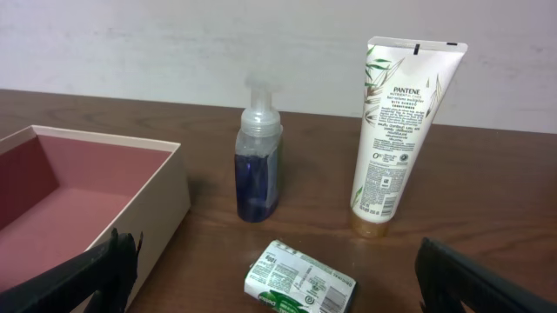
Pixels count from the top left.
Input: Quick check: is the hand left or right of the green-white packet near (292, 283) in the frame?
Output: left
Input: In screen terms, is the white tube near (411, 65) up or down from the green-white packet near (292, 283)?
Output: up
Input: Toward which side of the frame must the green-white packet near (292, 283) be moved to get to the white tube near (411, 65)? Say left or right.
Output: right
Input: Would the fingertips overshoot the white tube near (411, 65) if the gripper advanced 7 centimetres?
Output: no
